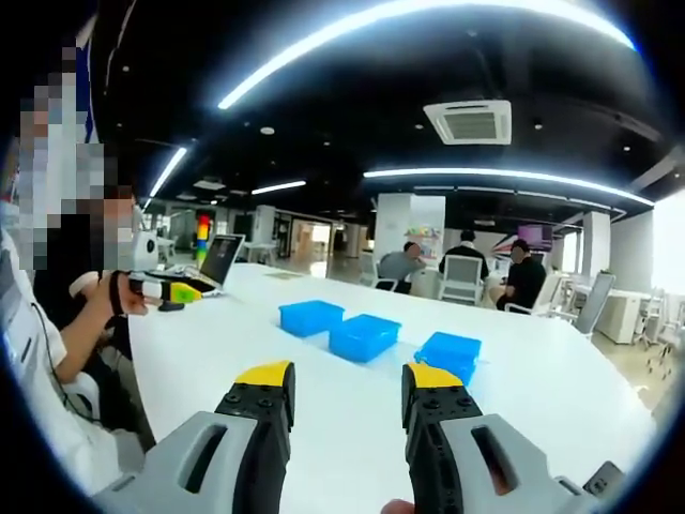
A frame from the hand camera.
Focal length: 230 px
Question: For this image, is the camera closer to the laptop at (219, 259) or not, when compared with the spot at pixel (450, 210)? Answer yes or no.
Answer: Yes

